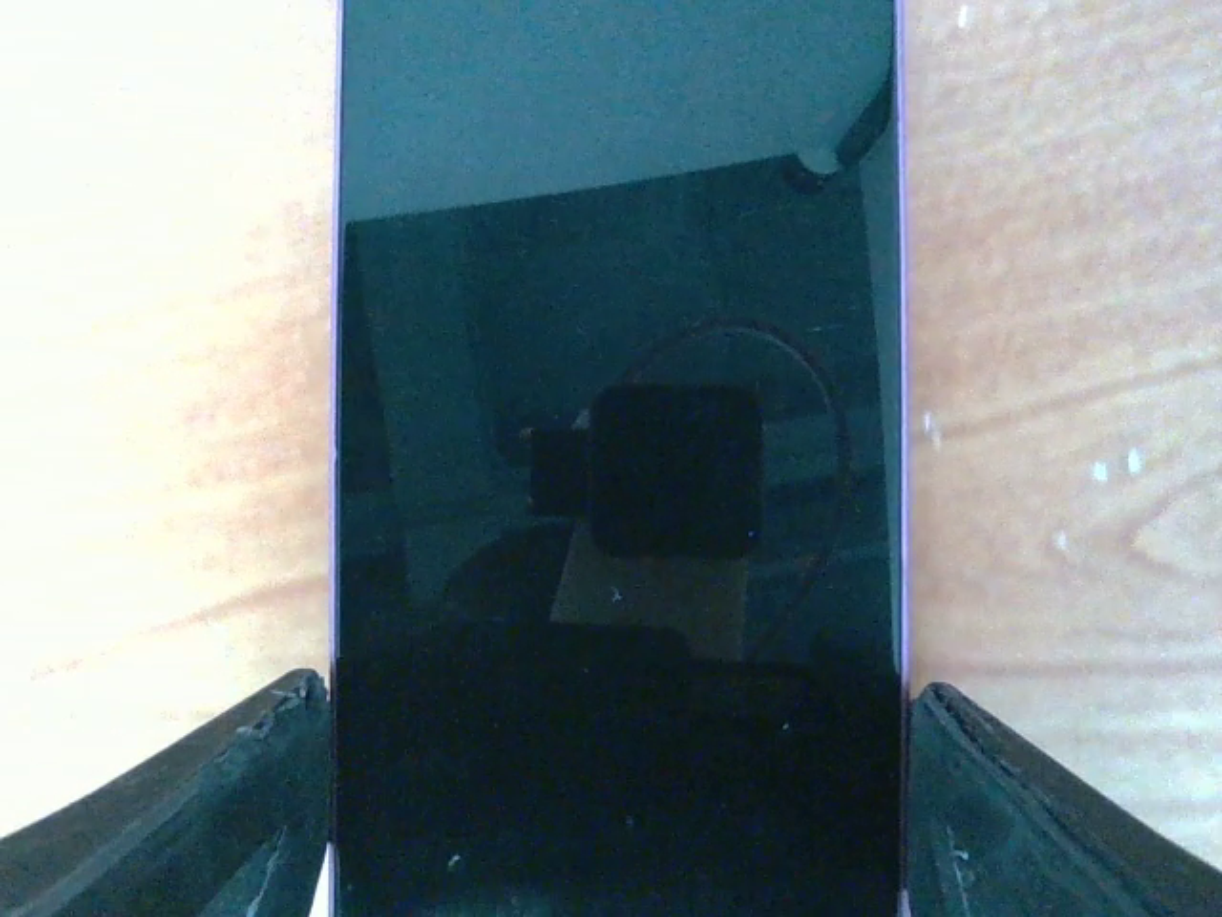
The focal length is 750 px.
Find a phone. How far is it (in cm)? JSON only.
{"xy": [617, 310], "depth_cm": 9.3}
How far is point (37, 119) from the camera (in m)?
0.118
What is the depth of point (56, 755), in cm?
11.4
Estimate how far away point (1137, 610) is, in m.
0.095
